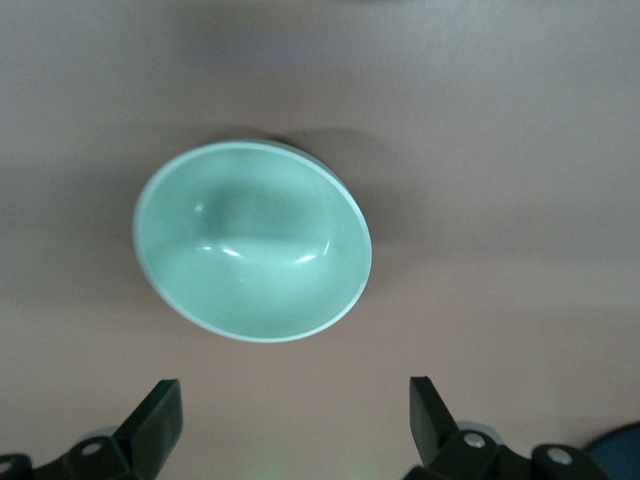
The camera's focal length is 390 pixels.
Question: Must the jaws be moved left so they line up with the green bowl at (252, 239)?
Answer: Yes

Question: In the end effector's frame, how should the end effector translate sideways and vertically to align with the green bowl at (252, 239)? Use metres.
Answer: Left 0.039 metres; up 0.047 metres

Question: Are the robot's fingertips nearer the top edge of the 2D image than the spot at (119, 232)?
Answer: No

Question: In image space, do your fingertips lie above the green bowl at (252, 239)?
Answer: No

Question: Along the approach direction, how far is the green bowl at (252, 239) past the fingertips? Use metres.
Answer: 0.125 metres

